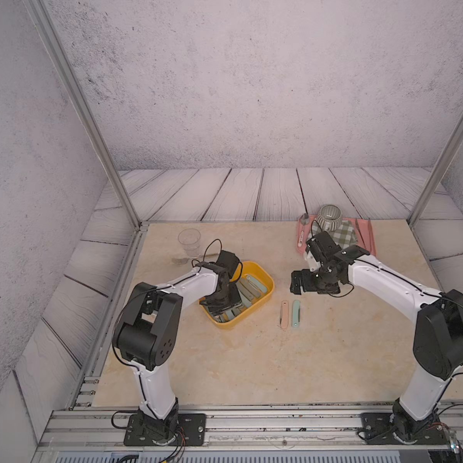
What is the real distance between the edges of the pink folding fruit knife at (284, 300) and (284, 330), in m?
0.097
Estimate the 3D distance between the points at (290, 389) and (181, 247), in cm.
60.5
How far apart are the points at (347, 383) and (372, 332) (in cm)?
18.9
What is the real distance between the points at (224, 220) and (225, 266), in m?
0.506
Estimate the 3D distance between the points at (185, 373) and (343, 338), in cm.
48.7
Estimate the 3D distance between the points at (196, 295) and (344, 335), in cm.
52.5
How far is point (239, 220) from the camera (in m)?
1.271
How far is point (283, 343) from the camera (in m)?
0.901
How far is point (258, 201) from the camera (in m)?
1.199
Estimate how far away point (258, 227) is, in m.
1.231
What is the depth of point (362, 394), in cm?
80.6
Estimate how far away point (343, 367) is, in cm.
85.2
